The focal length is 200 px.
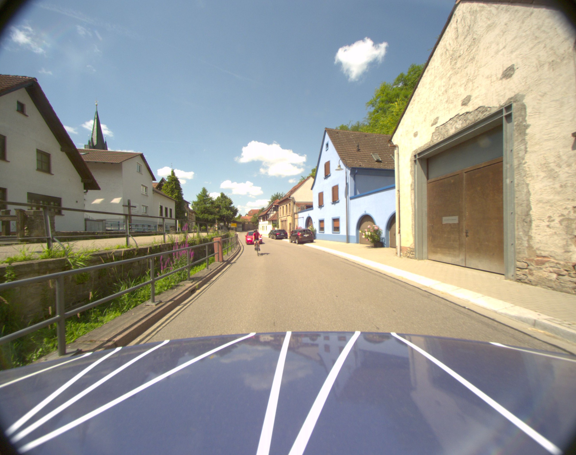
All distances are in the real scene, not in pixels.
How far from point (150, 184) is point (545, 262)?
118 ft

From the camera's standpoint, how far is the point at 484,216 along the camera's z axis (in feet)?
19.0

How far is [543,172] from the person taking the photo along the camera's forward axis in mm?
4153

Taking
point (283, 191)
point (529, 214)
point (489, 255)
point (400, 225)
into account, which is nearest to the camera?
point (529, 214)

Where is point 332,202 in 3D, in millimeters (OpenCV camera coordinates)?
(4419, -2422, 20216)

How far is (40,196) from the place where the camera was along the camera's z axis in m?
12.5

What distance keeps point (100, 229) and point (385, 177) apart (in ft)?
82.1

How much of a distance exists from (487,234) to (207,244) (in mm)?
12453

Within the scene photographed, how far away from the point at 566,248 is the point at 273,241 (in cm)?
2339

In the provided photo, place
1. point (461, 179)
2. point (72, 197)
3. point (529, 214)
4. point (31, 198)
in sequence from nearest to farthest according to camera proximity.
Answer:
point (529, 214) < point (461, 179) < point (31, 198) < point (72, 197)

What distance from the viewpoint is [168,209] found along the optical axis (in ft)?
122

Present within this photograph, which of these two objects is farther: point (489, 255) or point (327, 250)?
point (327, 250)

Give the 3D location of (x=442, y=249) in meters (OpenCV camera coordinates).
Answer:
(5.51, 0.78, 7.19)

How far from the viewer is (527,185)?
4399 millimetres

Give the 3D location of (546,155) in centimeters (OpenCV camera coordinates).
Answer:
(523, -145, 409)

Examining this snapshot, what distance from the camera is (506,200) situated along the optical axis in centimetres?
489

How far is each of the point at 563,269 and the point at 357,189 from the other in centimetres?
1371

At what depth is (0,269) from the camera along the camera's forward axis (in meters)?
3.28

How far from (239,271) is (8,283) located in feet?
19.8

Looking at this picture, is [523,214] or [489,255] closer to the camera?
[523,214]

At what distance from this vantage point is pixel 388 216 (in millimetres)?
12449

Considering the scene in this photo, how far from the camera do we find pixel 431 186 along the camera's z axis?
7678 millimetres

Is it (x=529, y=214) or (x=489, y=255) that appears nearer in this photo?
(x=529, y=214)
